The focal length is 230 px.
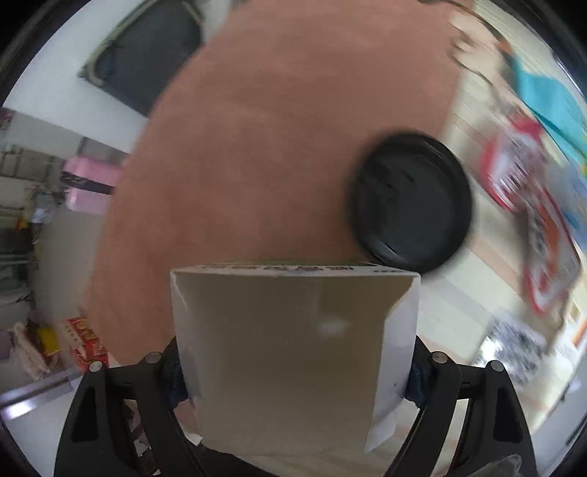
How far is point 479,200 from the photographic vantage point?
0.112 m

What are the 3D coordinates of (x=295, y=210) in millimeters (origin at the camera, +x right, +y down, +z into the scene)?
(0, -23, 132)

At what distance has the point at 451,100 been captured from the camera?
4.56 inches

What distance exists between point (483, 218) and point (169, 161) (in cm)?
23.4

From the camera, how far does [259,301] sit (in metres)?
0.065

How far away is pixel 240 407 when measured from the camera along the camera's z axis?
6.1cm

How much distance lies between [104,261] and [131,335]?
7.6 centimetres

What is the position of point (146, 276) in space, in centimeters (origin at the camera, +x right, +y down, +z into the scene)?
(-11.7, 2.2, 15.0)

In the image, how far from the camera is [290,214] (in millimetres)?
133

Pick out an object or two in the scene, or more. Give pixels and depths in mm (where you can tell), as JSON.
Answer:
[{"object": "red box", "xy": [86, 341]}, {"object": "round black lid", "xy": [411, 202], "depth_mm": 119}, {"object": "open white carton box", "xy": [286, 341], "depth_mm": 64}]

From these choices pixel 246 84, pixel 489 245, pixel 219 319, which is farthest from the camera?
pixel 246 84

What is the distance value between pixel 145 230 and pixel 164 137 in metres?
0.082

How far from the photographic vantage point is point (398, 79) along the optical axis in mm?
123

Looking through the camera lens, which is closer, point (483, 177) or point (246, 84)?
point (483, 177)

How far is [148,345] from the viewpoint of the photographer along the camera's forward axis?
0.150 m

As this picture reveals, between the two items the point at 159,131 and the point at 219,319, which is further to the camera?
the point at 159,131

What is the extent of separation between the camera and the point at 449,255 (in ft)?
0.378

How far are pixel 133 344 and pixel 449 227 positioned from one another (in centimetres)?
26.5
